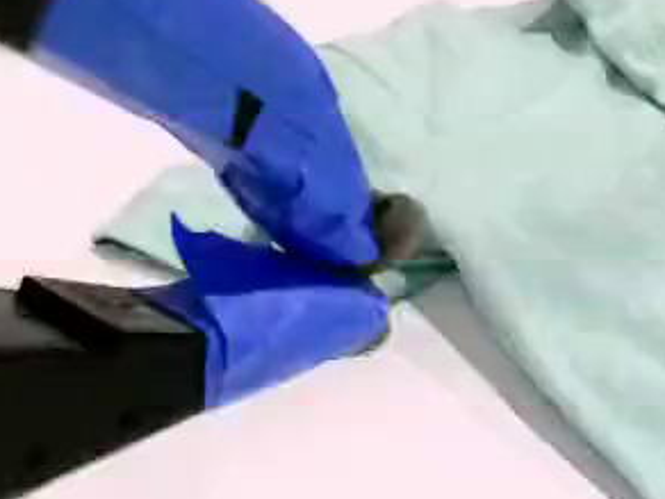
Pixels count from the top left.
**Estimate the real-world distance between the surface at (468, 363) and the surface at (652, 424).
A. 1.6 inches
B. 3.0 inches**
A

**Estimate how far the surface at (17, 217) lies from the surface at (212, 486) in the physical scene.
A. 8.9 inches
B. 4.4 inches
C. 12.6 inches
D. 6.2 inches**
B

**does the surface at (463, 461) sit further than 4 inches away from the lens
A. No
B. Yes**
B

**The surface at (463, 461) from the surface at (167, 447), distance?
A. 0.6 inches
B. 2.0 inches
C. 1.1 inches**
B

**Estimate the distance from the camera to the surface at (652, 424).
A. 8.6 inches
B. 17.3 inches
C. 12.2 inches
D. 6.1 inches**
D

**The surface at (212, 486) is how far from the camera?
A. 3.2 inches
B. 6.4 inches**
B

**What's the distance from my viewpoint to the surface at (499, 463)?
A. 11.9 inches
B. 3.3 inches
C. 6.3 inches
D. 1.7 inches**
C

